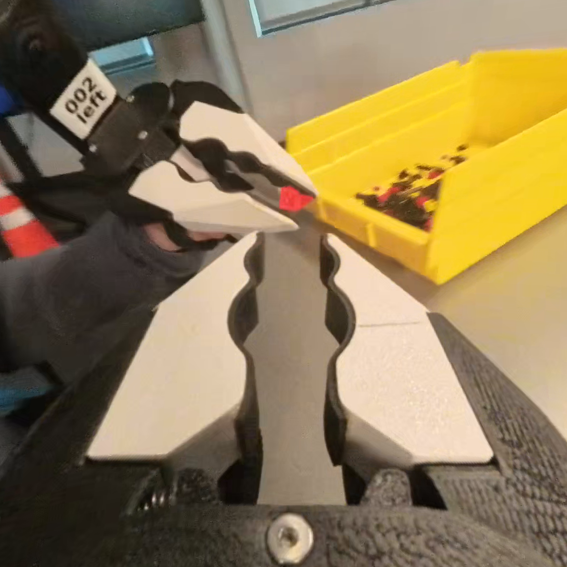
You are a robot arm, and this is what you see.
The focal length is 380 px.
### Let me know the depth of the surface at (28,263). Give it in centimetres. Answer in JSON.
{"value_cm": 35.9}

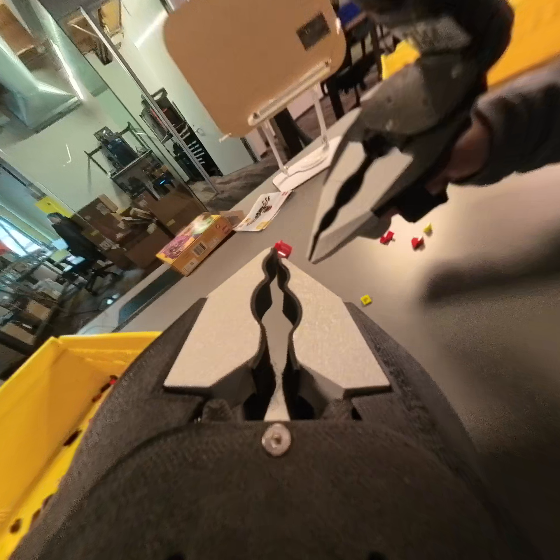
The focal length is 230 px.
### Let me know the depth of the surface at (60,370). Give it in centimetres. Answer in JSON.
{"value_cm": 34.1}

